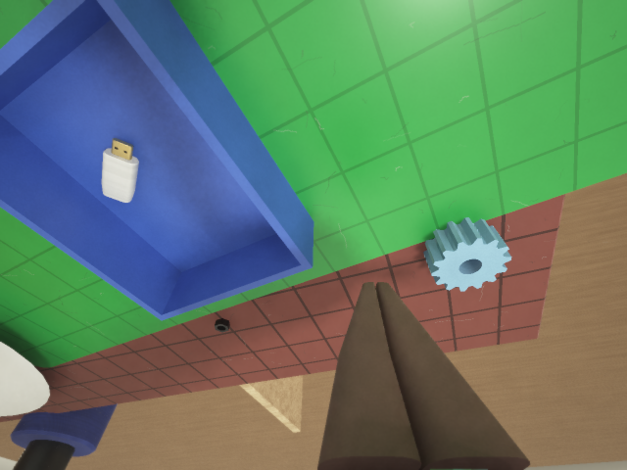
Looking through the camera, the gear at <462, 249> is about 15.3 cm away.
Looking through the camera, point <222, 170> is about 14.2 cm away.
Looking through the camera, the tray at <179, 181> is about 14.6 cm away.
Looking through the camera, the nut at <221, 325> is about 22.2 cm away.
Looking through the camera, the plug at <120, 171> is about 13.6 cm away.
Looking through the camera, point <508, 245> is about 17.4 cm away.
